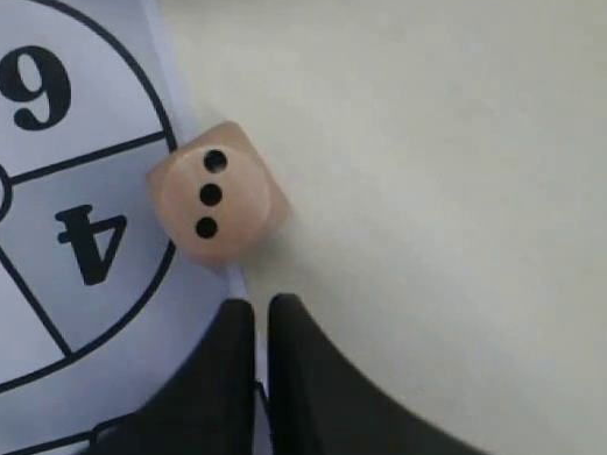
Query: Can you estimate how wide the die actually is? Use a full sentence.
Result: Side to side, the width of the die is about 2.9 cm.
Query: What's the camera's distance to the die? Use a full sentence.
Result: The distance between the camera and the die comes out to 13.7 cm.
